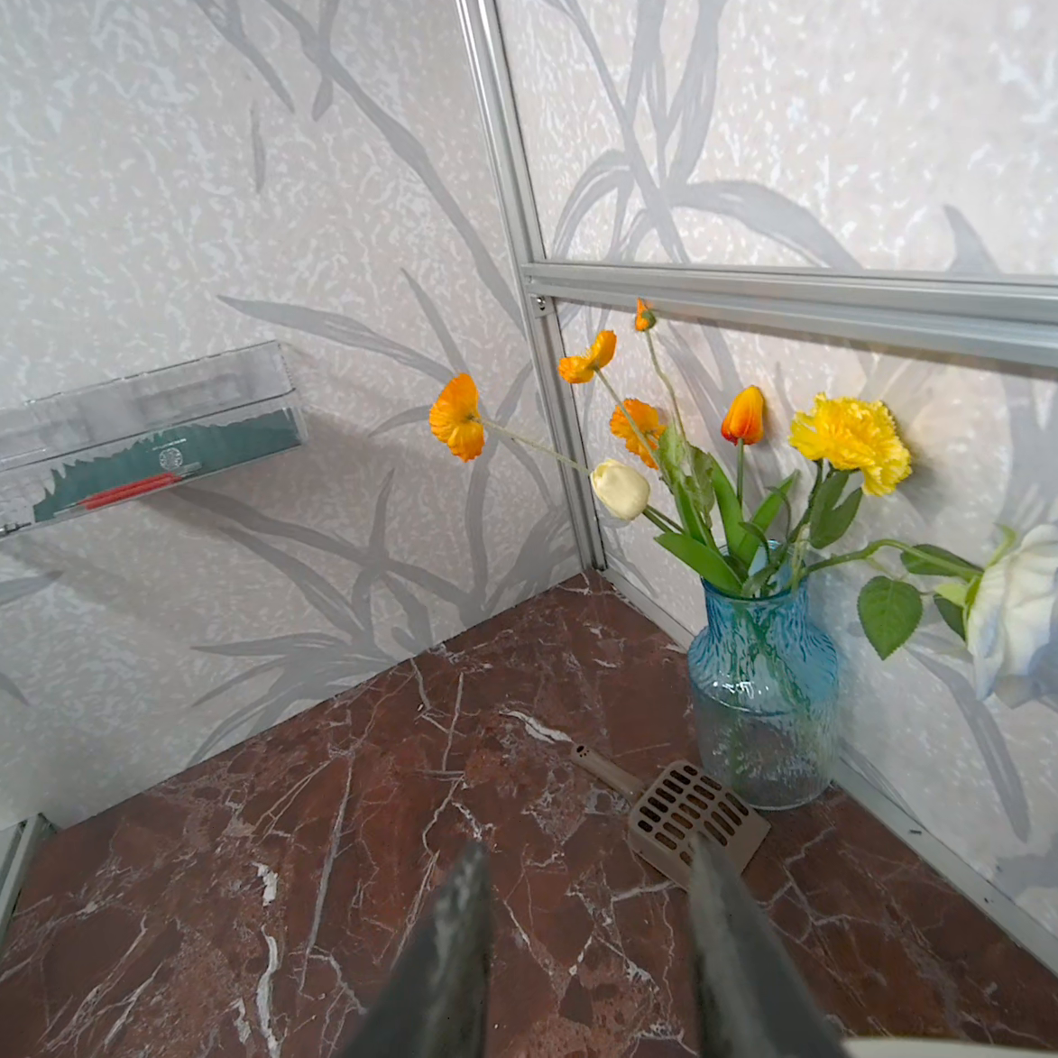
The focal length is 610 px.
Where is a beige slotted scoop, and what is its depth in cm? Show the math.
Location: (681, 807)
Edge pixels: (577, 745), (744, 867)
Apparent span = √((744 - 577)² + (867 - 745)²) = 207 px
Physical span ≈ 18.9 cm
Distance from the camera = focal length · physical span / apparent span = 610 · 18.9 / 207 = 55.7 cm
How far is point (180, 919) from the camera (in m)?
0.548
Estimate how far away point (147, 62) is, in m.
0.544
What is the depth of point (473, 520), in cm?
83.6
